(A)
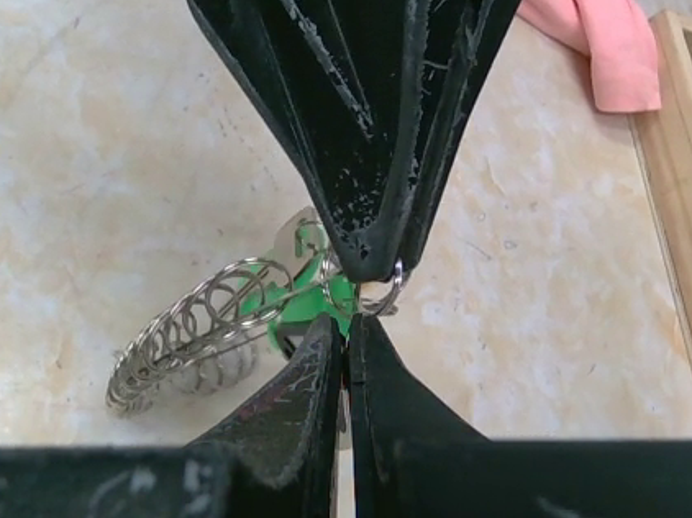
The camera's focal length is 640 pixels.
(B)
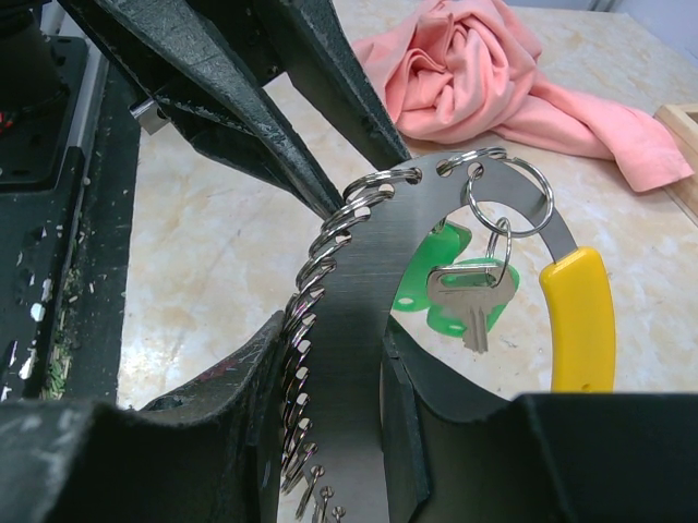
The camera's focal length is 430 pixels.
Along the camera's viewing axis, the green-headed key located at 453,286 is 14.8 cm out.
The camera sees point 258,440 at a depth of 8.2 cm.
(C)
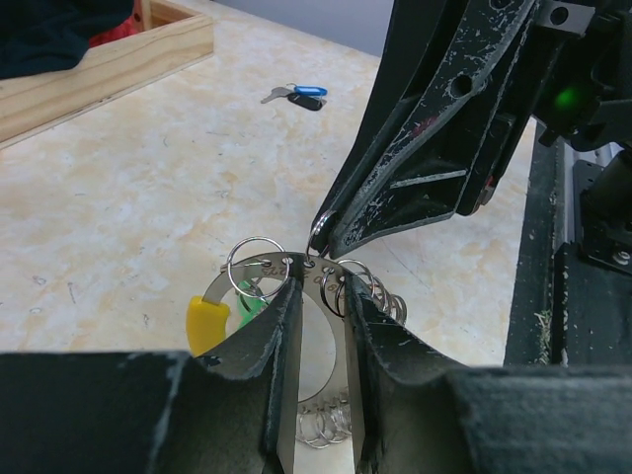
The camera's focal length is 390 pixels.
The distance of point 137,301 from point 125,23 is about 37.9 cm.
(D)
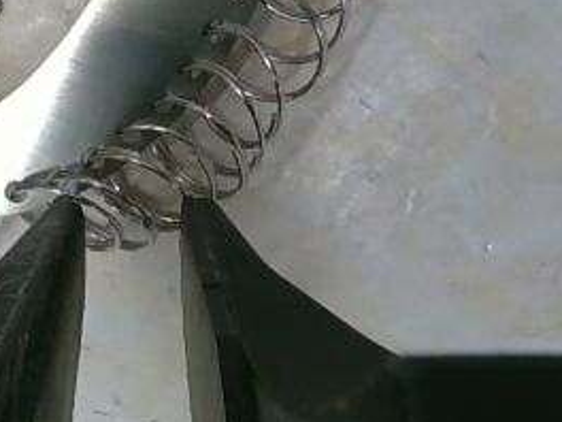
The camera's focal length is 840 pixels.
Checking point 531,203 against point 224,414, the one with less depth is point 224,414.
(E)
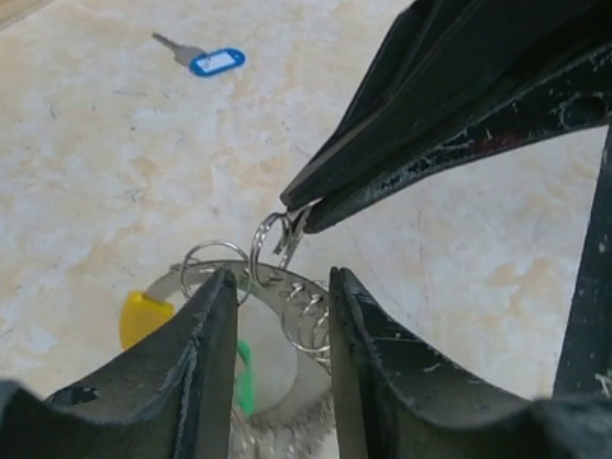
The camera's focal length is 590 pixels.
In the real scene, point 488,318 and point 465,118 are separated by 22.7 cm, point to point.
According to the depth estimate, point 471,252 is 37.8 cm from the camera.
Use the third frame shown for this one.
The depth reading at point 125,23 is 46.1 cm.
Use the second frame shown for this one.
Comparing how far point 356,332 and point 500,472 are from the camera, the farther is point 356,332.
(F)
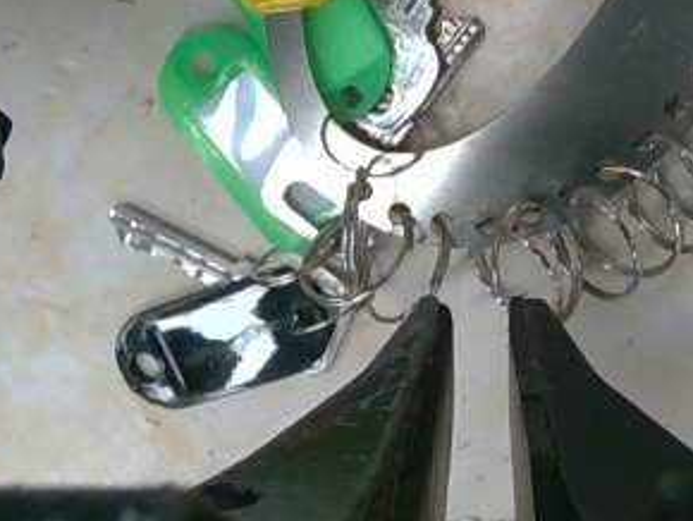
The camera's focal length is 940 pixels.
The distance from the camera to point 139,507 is 3.6 cm.
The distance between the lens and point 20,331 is 21.4 cm.
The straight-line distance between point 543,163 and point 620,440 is 9.1 cm.
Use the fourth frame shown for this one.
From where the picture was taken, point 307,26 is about 15.2 cm away.
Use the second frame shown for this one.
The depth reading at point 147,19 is 10.0 cm.
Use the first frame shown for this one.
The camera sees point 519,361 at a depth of 36.0 cm.
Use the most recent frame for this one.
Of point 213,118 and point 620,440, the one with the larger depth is point 213,118.
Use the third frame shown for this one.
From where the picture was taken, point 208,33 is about 53.0 cm away.
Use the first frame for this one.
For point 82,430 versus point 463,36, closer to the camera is point 463,36.
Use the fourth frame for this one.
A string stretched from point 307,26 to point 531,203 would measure 5.5 cm.
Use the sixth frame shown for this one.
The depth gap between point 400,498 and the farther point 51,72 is 11.7 cm.
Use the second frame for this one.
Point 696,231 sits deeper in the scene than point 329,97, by 24.1 cm.
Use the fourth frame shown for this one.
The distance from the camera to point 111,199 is 15.7 cm.
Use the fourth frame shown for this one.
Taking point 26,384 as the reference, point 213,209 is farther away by 6.0 cm.
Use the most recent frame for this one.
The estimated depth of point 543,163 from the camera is 17.1 cm.
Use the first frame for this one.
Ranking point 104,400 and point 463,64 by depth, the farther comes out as point 104,400.
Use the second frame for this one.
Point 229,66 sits 10.6 cm from the camera.
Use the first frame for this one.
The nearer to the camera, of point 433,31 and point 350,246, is point 433,31.
